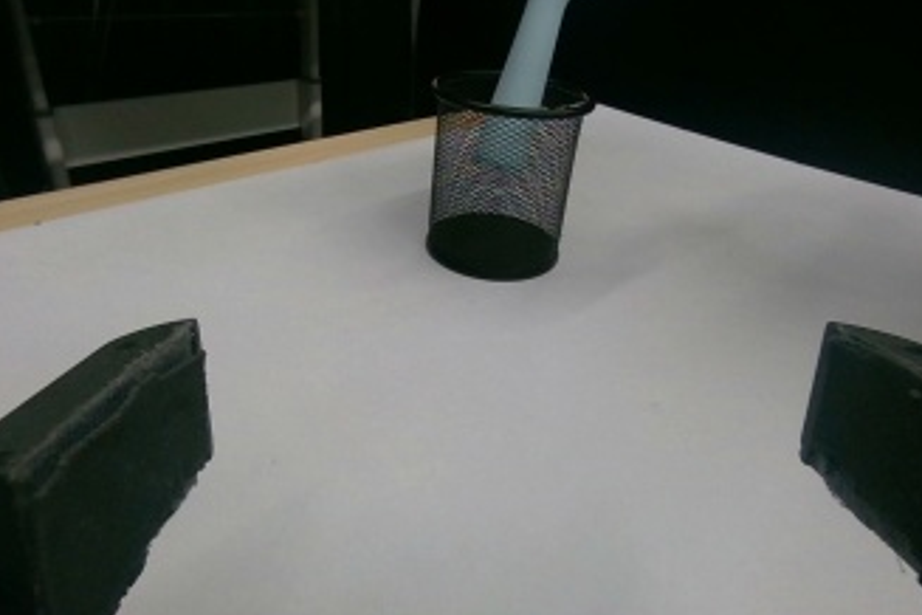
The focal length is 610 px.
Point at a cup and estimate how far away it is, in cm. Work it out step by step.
Position in the image: (503, 145)
Opposite edges: (485, 279), (512, 109)
Size in pixels = √((512 - 485)² + (279 - 109)²) = 172 px
Real size ≈ 9.7 cm
Depth = focal length × real size / size in pixels = 610 × 9.7 / 172 = 34.4 cm
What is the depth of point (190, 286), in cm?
32.4
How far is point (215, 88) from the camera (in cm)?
176.1
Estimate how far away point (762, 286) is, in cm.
38.5
